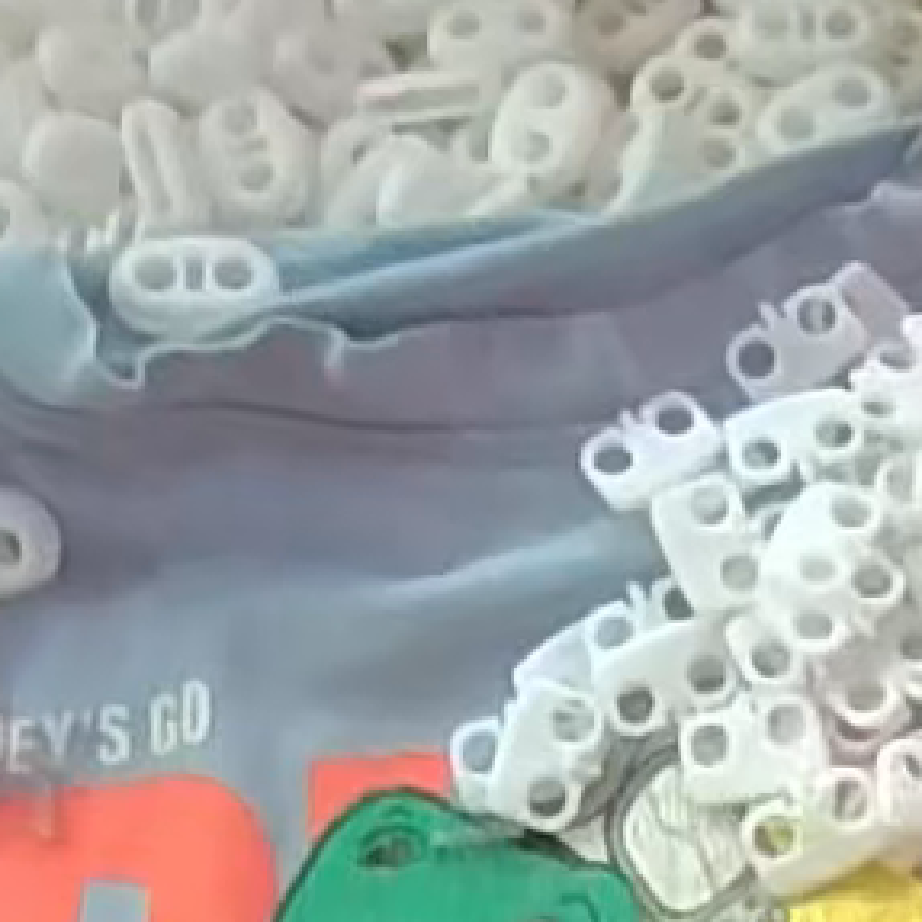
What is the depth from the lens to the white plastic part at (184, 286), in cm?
28.3
